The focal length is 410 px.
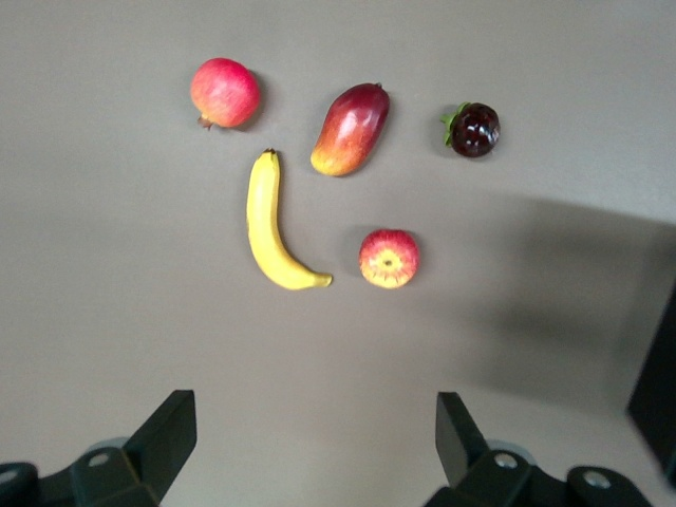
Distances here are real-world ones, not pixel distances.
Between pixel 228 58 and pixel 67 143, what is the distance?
265 mm

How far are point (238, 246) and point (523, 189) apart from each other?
38.4 cm

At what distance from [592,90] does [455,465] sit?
0.515m

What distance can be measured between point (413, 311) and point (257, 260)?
0.722ft

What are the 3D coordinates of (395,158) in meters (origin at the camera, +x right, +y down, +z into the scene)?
(0.069, -0.127, 0.525)

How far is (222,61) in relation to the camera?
478 mm

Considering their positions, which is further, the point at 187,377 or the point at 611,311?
the point at 187,377

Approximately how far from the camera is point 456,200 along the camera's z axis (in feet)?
1.720

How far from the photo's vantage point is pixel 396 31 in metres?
0.497

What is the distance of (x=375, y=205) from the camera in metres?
0.539

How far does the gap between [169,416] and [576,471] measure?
0.116m

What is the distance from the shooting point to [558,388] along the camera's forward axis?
0.549m

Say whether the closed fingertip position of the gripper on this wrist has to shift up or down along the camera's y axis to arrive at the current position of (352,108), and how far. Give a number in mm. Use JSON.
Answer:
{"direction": "up", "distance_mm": 233}

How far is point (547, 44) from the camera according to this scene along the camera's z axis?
1.572 feet

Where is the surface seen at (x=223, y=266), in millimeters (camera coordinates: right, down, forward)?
(-167, 12, 580)

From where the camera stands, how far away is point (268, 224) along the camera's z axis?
0.527 m

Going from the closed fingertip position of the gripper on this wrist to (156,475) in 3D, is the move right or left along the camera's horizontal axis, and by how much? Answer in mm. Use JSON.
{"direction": "left", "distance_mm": 45}

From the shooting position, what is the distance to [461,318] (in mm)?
550

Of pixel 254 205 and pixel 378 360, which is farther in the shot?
pixel 378 360

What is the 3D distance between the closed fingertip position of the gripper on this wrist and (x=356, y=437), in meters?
0.481

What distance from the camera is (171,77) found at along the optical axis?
0.542 metres

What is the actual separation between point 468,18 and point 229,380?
0.581 meters

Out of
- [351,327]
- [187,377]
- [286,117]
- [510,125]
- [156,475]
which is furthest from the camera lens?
[187,377]

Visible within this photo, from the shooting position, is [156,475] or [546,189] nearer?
[156,475]

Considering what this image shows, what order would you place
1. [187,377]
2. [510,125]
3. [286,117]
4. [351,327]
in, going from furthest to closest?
1. [187,377]
2. [351,327]
3. [286,117]
4. [510,125]

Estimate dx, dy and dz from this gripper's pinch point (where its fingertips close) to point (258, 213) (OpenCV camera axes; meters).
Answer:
(-0.096, -0.119, 0.360)

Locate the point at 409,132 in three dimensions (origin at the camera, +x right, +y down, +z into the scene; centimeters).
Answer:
(8.6, -15.9, 51.7)
